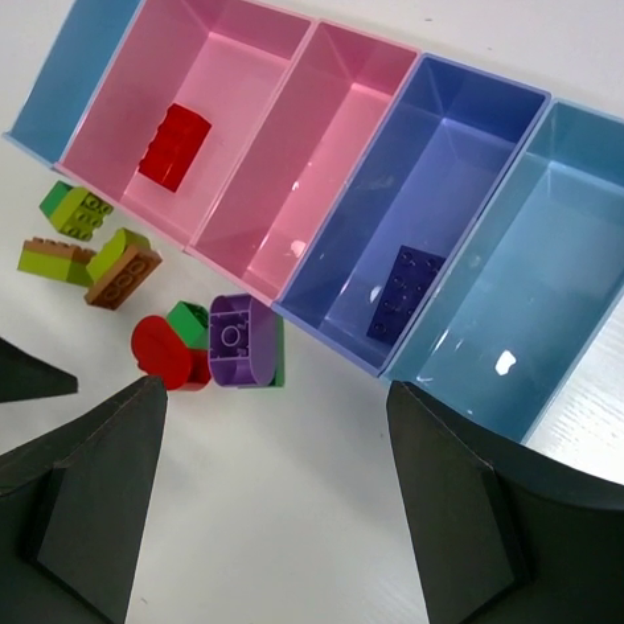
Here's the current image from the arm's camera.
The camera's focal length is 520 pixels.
Operator: Which way, left or right, is the wrong direction to pan the camera to centre the blue tray located at (x=594, y=189)?
Robot: left
Operator: Suppose you trimmed away the right half of the picture. Would most of the green brick located at (x=188, y=317) remain?
Robot: yes
